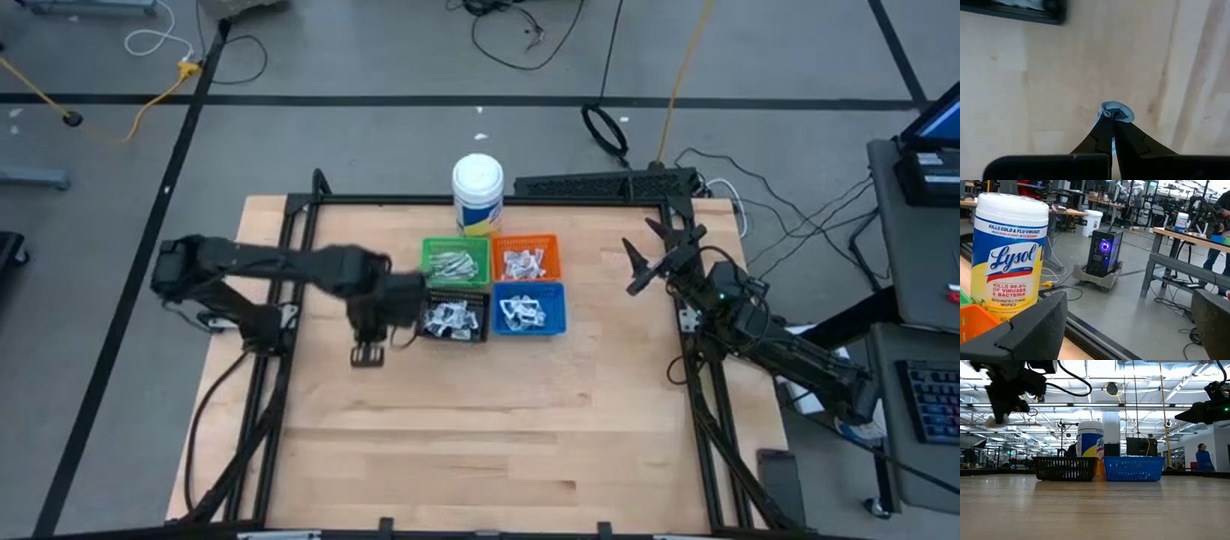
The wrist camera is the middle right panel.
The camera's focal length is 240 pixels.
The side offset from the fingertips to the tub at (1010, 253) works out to 14 centimetres left.
